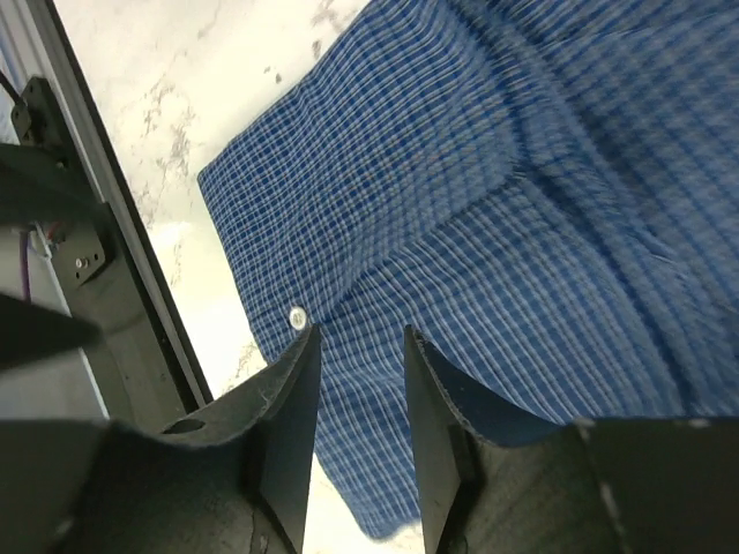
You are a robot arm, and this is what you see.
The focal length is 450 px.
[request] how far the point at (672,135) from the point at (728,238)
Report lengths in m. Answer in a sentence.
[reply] The vector from the point at (672,135) to the point at (728,238) has a length of 0.045 m.
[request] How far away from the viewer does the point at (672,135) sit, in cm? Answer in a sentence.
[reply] The camera is separated from the point at (672,135) by 17.6 cm.
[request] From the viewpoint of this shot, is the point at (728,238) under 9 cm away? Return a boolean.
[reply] false
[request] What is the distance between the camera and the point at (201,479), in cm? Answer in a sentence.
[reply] Along the camera's viewing axis, the point at (201,479) is 4.7 cm out.
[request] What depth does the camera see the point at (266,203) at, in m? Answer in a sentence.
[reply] In this image, the depth of the point at (266,203) is roughly 0.274 m.
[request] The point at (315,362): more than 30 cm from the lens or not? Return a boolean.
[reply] false
